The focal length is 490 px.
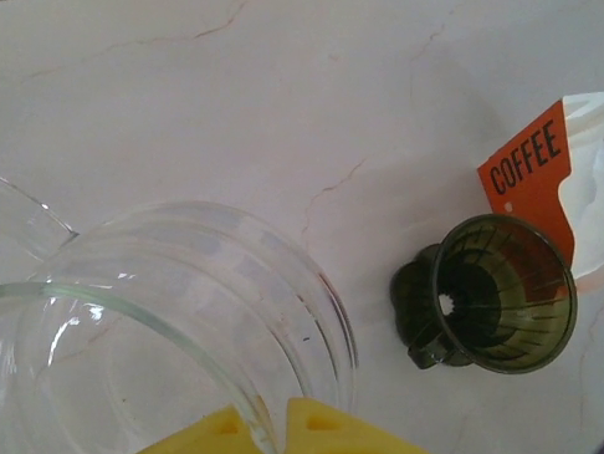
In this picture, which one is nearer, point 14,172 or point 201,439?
point 201,439

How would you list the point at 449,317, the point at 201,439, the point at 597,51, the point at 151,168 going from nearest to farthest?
the point at 201,439
the point at 151,168
the point at 449,317
the point at 597,51

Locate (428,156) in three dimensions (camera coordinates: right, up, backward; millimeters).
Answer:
(110, 61, -438)

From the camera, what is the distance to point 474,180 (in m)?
0.442

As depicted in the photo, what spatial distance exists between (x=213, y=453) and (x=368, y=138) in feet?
1.249

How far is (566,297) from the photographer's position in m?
0.341

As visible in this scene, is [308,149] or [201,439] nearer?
[201,439]

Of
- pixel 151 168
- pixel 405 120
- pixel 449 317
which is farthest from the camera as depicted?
pixel 405 120

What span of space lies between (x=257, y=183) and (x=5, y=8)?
0.811ft

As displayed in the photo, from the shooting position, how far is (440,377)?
0.389m

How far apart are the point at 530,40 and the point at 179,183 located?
14.61 inches

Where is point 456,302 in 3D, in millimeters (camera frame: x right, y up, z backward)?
(126, -62, -405)

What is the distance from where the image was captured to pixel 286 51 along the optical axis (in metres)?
0.431

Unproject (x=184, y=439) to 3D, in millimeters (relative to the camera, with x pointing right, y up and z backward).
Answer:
(-18, -33, -73)

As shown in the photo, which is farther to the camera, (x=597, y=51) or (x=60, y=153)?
(x=597, y=51)

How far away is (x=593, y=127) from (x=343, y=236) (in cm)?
18.6

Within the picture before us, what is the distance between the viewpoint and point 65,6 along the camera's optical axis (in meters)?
0.393

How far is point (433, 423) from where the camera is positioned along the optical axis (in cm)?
37.8

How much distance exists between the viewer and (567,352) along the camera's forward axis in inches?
16.53

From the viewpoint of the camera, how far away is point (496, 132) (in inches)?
18.14

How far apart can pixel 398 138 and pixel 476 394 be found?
222 millimetres

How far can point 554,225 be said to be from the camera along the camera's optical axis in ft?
1.175

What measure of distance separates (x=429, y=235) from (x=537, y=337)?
117 millimetres
